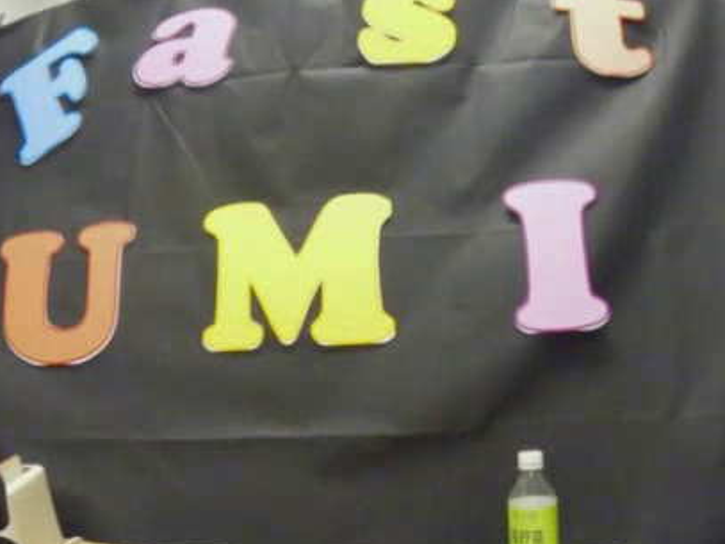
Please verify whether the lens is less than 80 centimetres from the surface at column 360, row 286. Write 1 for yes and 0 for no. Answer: 0
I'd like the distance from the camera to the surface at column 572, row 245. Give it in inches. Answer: About 37.2 inches
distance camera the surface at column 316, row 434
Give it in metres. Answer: About 0.964 metres
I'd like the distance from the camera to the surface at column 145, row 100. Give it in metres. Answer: About 1.102 metres
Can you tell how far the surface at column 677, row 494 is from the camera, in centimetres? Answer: About 81.7 centimetres
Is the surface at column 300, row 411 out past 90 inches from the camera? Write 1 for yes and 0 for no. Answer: 0
